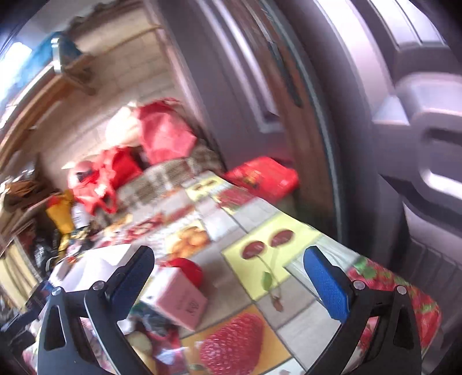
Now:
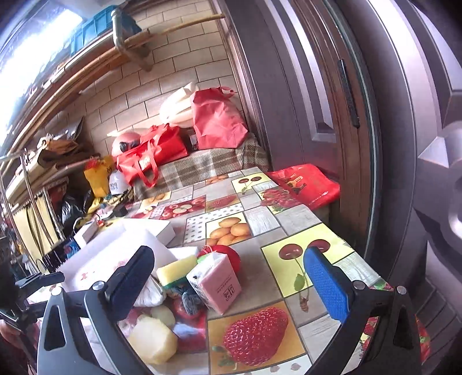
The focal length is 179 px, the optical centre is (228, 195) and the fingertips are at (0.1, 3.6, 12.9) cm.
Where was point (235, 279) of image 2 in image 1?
[197, 291]
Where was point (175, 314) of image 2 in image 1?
[150, 337]
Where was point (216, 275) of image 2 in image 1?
[172, 292]
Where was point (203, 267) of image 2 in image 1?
[157, 285]
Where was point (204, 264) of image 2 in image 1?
[157, 283]
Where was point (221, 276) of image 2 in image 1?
[178, 292]
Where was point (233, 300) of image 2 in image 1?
[201, 313]
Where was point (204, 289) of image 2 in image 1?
[163, 308]
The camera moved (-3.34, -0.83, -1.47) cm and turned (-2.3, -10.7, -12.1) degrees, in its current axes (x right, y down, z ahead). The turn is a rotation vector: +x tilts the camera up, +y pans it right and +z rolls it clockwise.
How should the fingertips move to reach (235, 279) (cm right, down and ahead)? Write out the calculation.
In image 1: (197, 291)
Lens distortion: too large to triangulate
Depth by eye ~ 20.7 cm
Right of the camera ~ 0.9 cm
Down from the camera ~ 10.6 cm
From the fingertips = (right, down, depth) - fingertips = (0.9, 10.6, 20.7) - (0.1, 3.6, 12.9) = (0.8, 7.0, 7.8) cm
If I closed now, would that point be between the fingertips? no
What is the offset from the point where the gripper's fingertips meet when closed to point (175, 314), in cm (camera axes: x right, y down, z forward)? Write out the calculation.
In image 1: (150, 337)
Lens distortion: too large to triangulate
Depth by eye ~ 20.4 cm
Right of the camera ~ -7.5 cm
Down from the camera ~ 16.9 cm
From the fingertips = (right, down, depth) - fingertips = (-7.5, 16.9, 20.4) - (0.1, 3.6, 12.9) = (-7.6, 13.3, 7.5) cm
If I closed now, would that point be between the fingertips? no
